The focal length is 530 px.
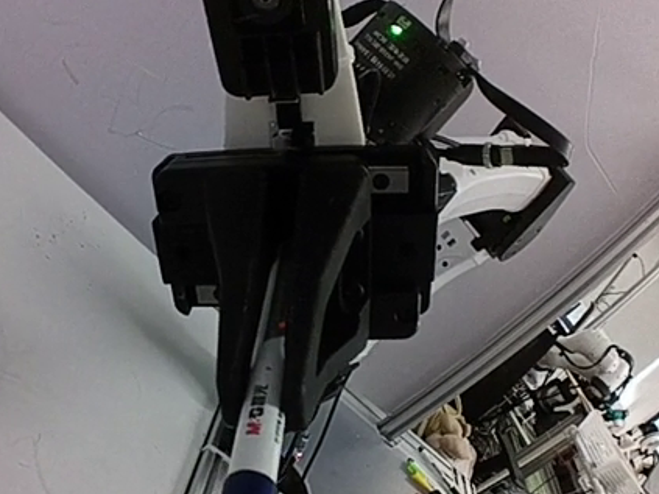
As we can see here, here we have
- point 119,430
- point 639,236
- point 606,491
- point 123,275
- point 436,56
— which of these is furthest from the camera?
point 606,491

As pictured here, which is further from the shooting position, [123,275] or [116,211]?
[116,211]

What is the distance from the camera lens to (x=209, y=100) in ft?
2.277

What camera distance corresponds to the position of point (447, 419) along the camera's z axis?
5.007 ft

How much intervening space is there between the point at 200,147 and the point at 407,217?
1.900ft

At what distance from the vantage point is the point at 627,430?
2.337 metres

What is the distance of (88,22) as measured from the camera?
2.159 ft

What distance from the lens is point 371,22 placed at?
9.43 inches

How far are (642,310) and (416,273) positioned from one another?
514.3 cm

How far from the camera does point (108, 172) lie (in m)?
0.724

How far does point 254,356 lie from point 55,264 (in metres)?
0.523

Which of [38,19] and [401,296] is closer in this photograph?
[401,296]

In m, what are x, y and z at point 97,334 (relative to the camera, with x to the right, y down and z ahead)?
(-0.253, 0.095, 0.536)

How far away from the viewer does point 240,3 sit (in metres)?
0.134

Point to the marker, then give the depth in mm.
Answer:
[257,424], 105 mm

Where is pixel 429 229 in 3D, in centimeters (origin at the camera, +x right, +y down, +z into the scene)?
(3.6, -0.6, 18.8)

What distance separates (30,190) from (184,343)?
0.935 feet

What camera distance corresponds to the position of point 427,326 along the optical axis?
0.808 m
